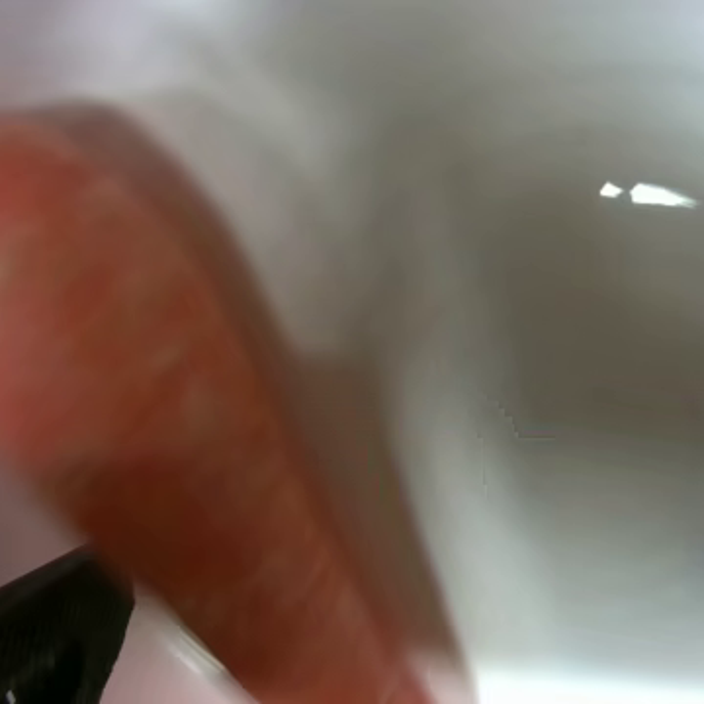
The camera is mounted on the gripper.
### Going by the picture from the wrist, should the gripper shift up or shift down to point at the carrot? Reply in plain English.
Up, in its own frame.

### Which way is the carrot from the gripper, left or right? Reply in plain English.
Hmm, left.

